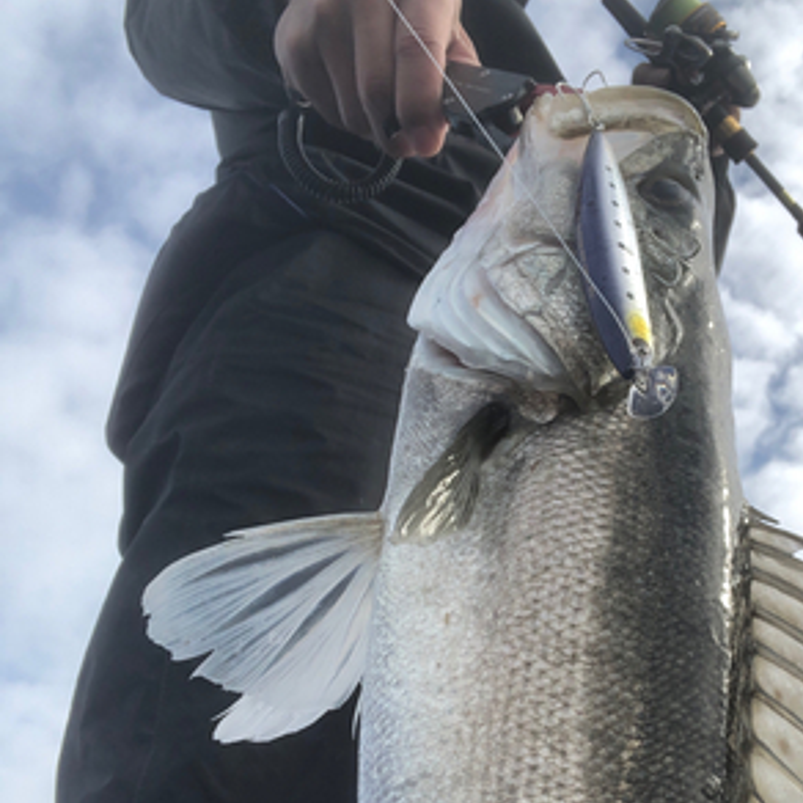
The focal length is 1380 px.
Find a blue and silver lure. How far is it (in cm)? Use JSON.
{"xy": [620, 281], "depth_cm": 52.3}
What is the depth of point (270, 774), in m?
0.613
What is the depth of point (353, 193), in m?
0.696
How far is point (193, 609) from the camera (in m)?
0.534
